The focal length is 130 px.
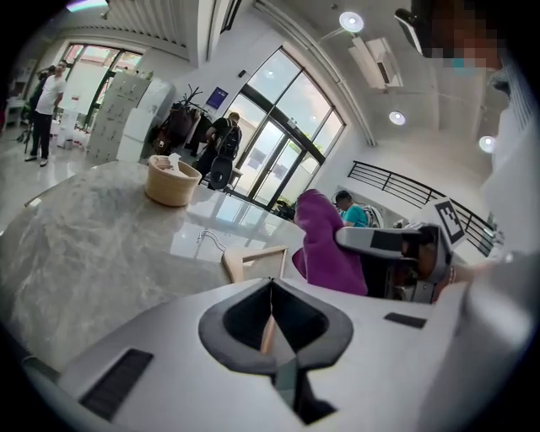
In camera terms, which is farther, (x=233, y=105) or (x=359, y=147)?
(x=359, y=147)

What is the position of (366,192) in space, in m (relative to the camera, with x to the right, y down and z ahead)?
(3.629, -0.870, 4.074)

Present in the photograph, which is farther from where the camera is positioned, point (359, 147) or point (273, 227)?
point (359, 147)

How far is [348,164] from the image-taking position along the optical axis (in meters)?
4.67

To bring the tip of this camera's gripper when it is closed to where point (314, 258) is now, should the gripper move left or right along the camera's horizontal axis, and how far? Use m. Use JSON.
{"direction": "right", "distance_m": 0.044}

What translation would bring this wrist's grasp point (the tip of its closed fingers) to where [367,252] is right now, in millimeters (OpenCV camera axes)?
(97, -14, 5)

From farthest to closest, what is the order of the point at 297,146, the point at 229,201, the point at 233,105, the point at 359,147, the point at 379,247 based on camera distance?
1. the point at 359,147
2. the point at 297,146
3. the point at 233,105
4. the point at 229,201
5. the point at 379,247

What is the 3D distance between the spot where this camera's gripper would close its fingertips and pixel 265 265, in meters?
0.23

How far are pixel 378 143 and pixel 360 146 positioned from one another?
827mm

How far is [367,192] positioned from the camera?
405.4 centimetres

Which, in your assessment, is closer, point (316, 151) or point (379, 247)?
point (379, 247)

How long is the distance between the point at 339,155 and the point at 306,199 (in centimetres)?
540.4

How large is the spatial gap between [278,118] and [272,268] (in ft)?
13.29

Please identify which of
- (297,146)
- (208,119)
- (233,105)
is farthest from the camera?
(297,146)

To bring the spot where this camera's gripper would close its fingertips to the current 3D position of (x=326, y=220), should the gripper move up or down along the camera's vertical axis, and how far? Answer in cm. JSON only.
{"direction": "up", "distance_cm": 4.8}

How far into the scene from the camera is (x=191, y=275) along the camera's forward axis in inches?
7.19

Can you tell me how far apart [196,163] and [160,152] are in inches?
35.04

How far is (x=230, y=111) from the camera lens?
8.529ft

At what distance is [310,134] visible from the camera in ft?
12.31

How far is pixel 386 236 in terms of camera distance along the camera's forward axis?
0.356ft

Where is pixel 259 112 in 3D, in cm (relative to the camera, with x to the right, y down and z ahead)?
(-27.6, -280.5, 289.7)

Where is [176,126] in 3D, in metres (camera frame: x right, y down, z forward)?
(-1.484, -1.440, 1.518)

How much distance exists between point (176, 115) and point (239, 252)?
246.3cm

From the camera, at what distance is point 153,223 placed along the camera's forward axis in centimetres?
21.8

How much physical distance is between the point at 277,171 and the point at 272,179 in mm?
295

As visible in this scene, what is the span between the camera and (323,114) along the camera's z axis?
11.726 feet

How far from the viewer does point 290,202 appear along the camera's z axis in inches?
186.20
